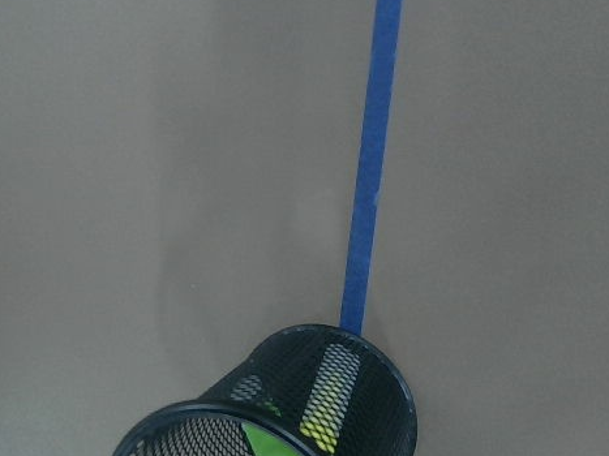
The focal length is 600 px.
**Can you tell how far point column 93, row 331 is from the camera?**
30.0 centimeters.

**distance camera point column 365, row 241**
24.9 centimeters.

**I'd like to know which is nearer the camera: point column 206, row 407 or point column 204, row 288.**
Point column 206, row 407.

**How far from the camera would you say point column 187, row 7 is?**
26.2 centimeters.

**how far apart point column 206, row 407 and point column 566, row 78**
16.8 centimeters.

**Tell me the distance from the viewpoint to point column 235, row 285.**
27.1 centimeters.

**How far is point column 566, row 78 from where the picture was taken?**
21.9 centimeters.

